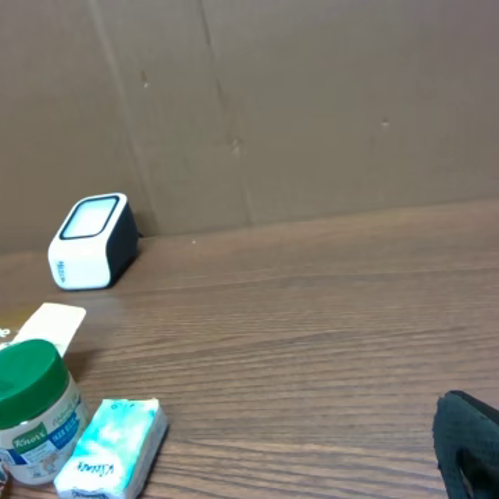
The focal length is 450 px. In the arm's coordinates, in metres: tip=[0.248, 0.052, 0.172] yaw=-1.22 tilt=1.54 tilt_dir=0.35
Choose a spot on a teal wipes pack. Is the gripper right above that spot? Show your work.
Teal wipes pack: at (106, 470)
Where the gripper would land: below the picture
Error right in the picture ≈ -0.113 m
Error up in the picture ≈ 0.123 m
Picture right, in the arm's axes = (cos(yaw), sin(yaw)) = (cos(-1.22), sin(-1.22)) = (0.344, -0.939)
Picture up, in the arm's axes = (-sin(yaw), cos(yaw)) = (0.939, 0.344)
Move = error right × picture right + error up × picture up = -0.113 × (0.344, -0.939) + 0.123 × (0.939, 0.344) = (0.077, 0.148) m
Goal = tip + move = (0.248, 0.052) + (0.077, 0.148) = (0.325, 0.200) m
Distance to move = √(0.077² + 0.148²) = 0.167 m
Lined up (within 0.02 m)? 0.167 ≥ 0.02, so no
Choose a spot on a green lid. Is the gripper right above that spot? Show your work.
Green lid: at (22, 376)
Where the gripper would land: below the picture
Error right in the picture ≈ -0.163 m
Error up in the picture ≈ 0.163 m
Picture right, in the arm's axes = (cos(yaw), sin(yaw)) = (cos(-1.22), sin(-1.22)) = (0.344, -0.939)
Picture up, in the arm's axes = (-sin(yaw), cos(yaw)) = (0.939, 0.344)
Move = error right × picture right + error up × picture up = -0.163 × (0.344, -0.939) + 0.163 × (0.939, 0.344) = (0.097, 0.209) m
Goal = tip + move = (0.248, 0.052) + (0.097, 0.209) = (0.345, 0.261) m
Distance to move = √(0.097² + 0.209²) = 0.230 m
Lined up (within 0.02 m)? 0.230 ≥ 0.02, so no
